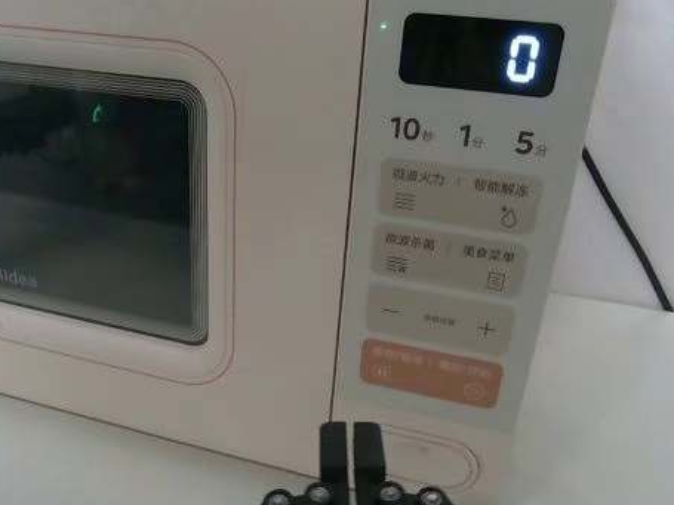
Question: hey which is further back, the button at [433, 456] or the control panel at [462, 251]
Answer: the button

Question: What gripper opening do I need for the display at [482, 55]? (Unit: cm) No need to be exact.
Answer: 2 cm

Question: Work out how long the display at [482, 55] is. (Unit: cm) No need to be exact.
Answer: 5 cm

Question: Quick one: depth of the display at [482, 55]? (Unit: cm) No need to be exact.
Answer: 19 cm

